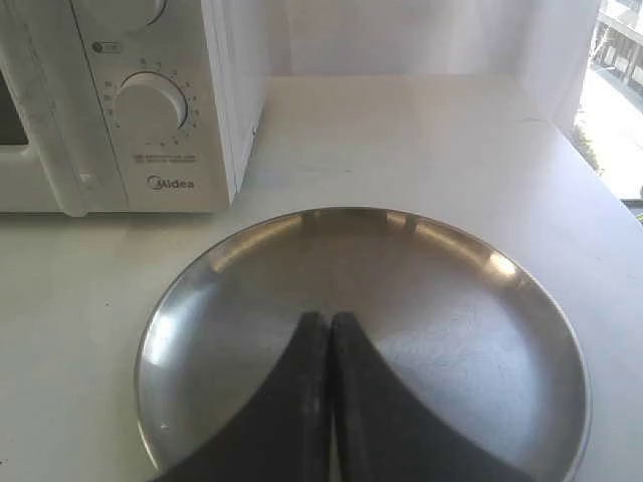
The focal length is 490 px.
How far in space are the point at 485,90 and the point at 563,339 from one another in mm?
444

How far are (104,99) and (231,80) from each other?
0.103m

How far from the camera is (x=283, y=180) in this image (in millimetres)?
459

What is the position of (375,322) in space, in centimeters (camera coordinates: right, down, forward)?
(3.3, 6.2, 29.9)

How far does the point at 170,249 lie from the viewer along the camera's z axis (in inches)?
14.66

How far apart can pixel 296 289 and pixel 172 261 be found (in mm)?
102

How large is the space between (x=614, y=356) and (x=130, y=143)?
13.34 inches

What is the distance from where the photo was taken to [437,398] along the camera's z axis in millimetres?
258

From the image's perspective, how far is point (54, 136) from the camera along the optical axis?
34.2 centimetres

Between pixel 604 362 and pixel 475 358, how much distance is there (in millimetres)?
74

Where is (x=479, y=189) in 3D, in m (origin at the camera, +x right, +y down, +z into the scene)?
(0.142, -0.028, 0.442)

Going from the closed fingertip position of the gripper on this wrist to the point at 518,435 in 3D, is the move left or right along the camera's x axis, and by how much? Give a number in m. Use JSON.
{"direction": "right", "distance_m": 0.094}

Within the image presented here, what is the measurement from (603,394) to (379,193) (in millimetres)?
231

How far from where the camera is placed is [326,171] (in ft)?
1.547

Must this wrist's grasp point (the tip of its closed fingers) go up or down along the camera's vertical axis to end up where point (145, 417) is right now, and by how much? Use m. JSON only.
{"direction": "down", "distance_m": 0.061}

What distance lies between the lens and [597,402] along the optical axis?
10.25 inches

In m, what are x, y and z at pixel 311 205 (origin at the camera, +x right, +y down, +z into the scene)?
(-0.007, -0.014, 0.423)

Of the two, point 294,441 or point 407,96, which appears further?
point 407,96

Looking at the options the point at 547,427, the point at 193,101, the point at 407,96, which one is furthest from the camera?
the point at 407,96

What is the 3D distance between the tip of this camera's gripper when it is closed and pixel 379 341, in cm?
17.4

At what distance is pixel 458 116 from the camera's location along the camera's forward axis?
57.9cm

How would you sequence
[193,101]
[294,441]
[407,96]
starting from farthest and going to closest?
[407,96] → [193,101] → [294,441]

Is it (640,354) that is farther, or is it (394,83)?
(394,83)

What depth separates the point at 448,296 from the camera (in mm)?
318

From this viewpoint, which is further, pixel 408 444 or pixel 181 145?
pixel 181 145

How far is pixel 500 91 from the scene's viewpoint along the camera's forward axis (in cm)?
64.5

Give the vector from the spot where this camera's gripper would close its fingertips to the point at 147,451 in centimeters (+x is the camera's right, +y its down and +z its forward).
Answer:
(-8.0, 7.1, 10.6)
